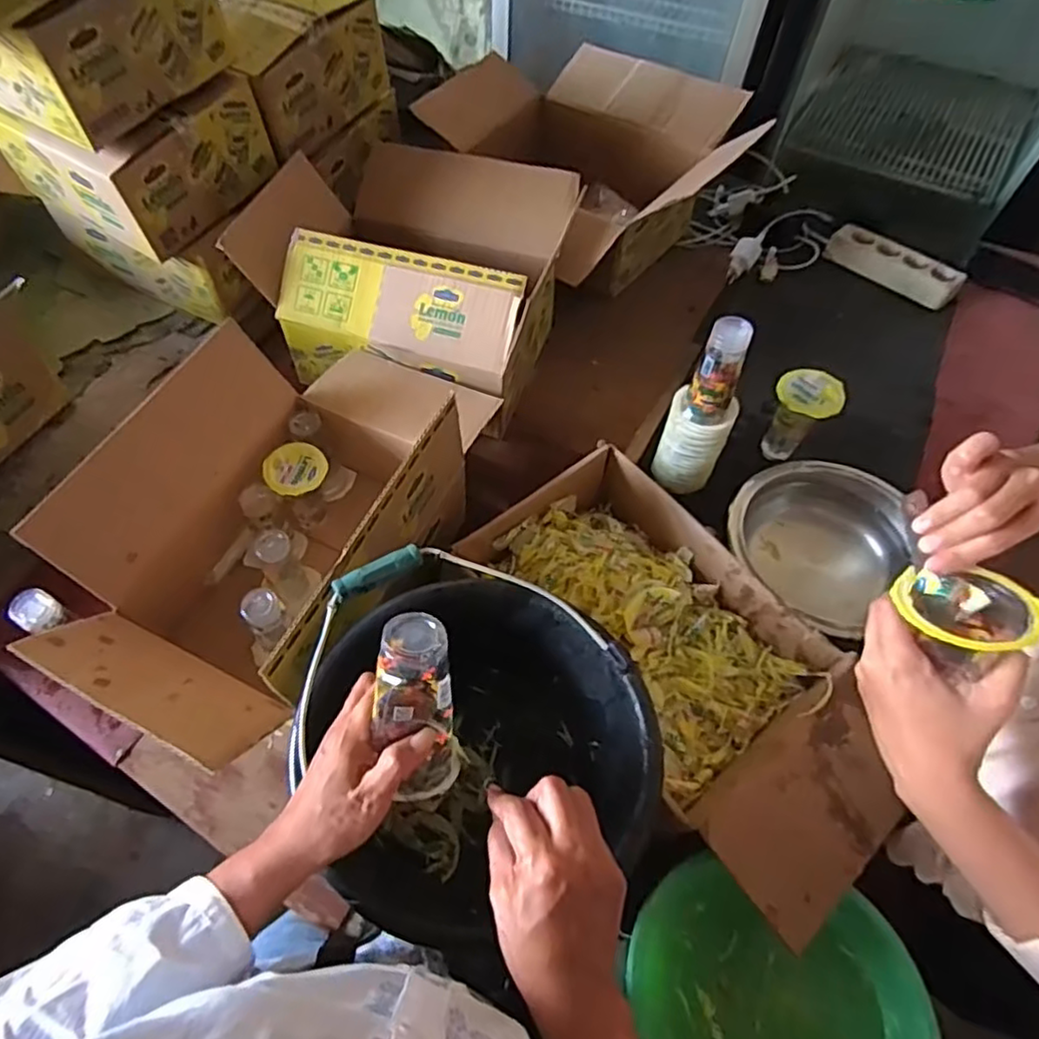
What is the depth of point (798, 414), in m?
0.816
